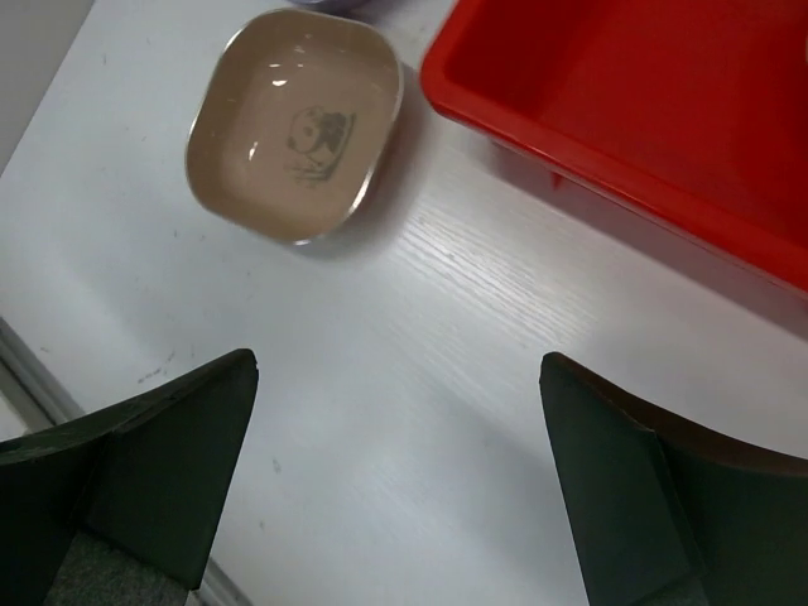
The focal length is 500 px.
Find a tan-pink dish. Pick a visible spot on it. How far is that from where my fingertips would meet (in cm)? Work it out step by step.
Where the fingertips would meet: pixel (395, 363), depth: about 14.9 cm
Tan-pink dish: pixel (293, 126), depth: about 34.1 cm
Forward = object depth - fingertip depth = 34.1 - 14.9 = 19.2 cm
Right of the fingertips: about -7.8 cm
Down from the fingertips: about -13.8 cm
Straight-line distance = sqrt(forward^2 + right^2 + down^2) = sqrt(19.2^2 + (-7.8)^2 + (-13.8)^2) = 24.9 cm
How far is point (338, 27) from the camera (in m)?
0.308
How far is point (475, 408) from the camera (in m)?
0.280
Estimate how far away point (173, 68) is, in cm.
38.7
